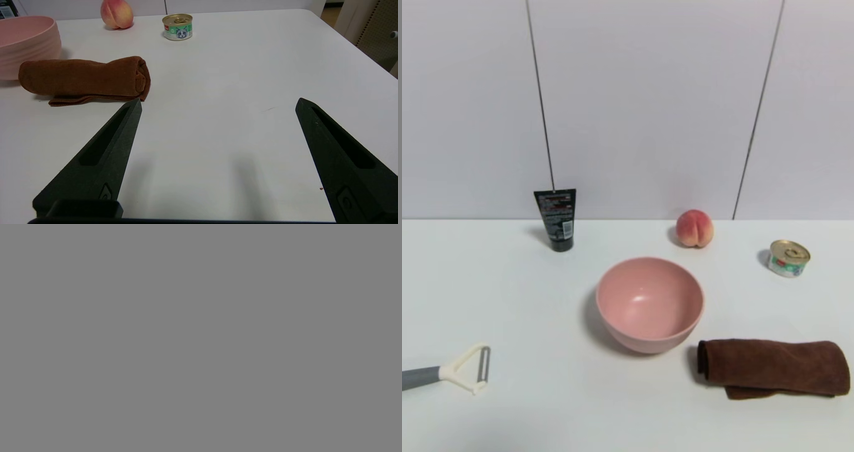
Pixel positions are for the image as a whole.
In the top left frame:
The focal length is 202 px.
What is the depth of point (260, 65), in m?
0.36
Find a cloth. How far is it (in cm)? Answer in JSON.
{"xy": [84, 79], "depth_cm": 27.1}
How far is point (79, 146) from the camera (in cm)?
24.0
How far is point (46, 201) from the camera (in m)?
0.06
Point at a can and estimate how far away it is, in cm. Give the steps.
Location: (177, 26)
Edge pixels: (164, 27), (192, 27)
Apparent size = 192 - 164 = 28 px
True size ≈ 6.1 cm
Distance = focal length · true size / apparent size = 202 · 6.1 / 28 = 44.0 cm
